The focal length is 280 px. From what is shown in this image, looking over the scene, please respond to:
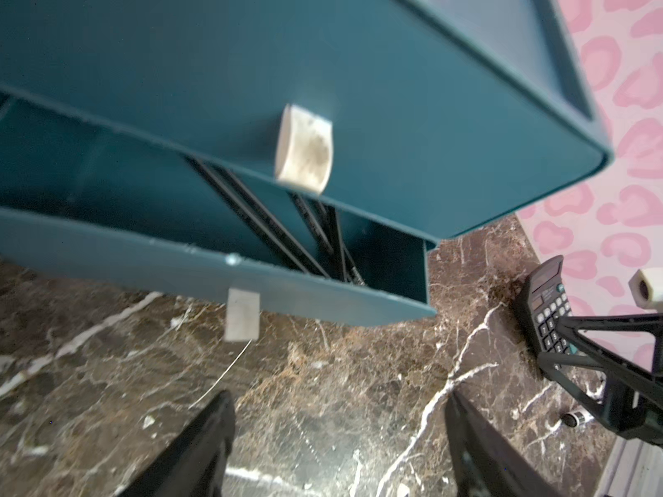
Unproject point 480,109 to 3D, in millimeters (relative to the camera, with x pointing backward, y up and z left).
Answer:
(-75, 36, -41)

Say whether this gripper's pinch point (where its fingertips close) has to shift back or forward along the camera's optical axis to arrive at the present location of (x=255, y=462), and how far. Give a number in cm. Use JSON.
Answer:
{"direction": "forward", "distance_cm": 11.8}

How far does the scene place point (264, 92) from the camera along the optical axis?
7.9 centimetres

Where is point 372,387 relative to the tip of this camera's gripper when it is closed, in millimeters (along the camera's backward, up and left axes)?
(-176, -77, -38)

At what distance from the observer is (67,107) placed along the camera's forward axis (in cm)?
9.1

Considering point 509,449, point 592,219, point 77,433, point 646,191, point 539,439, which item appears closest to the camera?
point 509,449

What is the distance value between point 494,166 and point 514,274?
0.410m

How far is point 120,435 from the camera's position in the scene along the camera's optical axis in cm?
18.7

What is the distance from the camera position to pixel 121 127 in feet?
0.318

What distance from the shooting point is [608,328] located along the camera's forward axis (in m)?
0.221

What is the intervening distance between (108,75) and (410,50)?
0.081 metres

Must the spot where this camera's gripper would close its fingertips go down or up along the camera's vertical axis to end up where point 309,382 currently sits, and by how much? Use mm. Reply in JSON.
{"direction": "down", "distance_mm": 60}

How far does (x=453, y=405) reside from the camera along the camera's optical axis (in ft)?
0.292

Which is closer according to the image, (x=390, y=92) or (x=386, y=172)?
(x=390, y=92)

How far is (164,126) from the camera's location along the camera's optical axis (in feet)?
0.308

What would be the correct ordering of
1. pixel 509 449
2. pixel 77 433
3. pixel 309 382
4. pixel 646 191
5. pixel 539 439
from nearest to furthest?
pixel 509 449 → pixel 77 433 → pixel 309 382 → pixel 539 439 → pixel 646 191

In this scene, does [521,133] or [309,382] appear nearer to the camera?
[521,133]

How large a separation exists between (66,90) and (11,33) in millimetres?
15

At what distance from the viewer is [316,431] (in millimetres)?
237

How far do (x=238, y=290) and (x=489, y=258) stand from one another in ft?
1.303

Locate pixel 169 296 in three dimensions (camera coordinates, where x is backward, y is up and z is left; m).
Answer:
(-0.222, -0.035, 0.126)

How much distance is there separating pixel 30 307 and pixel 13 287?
16mm

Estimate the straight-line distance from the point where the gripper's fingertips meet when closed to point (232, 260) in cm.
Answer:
6.1

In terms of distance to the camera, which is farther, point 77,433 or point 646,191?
point 646,191

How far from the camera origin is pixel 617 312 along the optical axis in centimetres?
47.9

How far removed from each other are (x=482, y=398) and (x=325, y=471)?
207 mm

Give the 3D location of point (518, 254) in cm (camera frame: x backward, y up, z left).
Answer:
(-44.7, -1.0, -30.7)
